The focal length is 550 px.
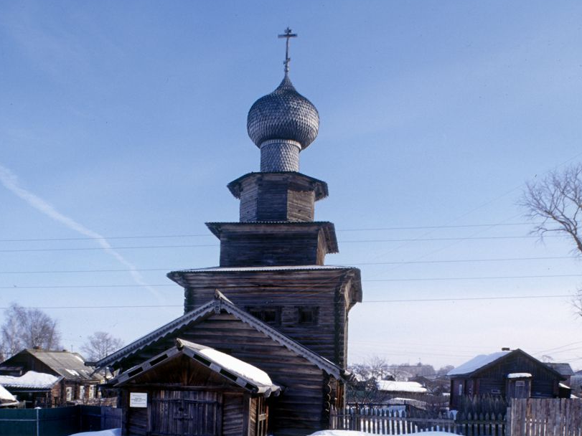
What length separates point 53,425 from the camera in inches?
890

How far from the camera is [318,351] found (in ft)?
72.2

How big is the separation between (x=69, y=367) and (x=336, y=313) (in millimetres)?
36241

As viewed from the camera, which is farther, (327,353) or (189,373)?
(327,353)

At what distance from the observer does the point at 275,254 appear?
2446 centimetres

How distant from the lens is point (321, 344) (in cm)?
2207

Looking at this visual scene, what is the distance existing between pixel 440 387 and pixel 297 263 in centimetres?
5599

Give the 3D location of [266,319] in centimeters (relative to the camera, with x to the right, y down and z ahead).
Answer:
(-104, 432, 2319)

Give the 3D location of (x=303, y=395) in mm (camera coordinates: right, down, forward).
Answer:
(446, 6170, 18983)

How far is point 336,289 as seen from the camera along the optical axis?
22.5 meters

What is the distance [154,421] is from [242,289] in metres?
7.74

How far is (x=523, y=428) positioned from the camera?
16.5 m

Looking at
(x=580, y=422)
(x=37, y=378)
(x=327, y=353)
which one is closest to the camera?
(x=580, y=422)

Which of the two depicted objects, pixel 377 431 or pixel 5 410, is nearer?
pixel 377 431

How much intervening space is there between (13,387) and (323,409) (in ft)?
112

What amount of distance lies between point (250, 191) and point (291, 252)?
3950 millimetres

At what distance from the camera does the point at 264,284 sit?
76.2 feet

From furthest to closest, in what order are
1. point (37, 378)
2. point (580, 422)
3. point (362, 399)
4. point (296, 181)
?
point (362, 399)
point (37, 378)
point (296, 181)
point (580, 422)

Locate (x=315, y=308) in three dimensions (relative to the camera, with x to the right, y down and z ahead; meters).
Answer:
(1.01, 3.76, 22.62)

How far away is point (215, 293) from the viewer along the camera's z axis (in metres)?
18.8

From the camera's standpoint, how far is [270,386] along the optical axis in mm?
16930

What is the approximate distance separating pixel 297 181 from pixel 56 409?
1452 centimetres

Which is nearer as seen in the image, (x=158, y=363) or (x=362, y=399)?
(x=158, y=363)
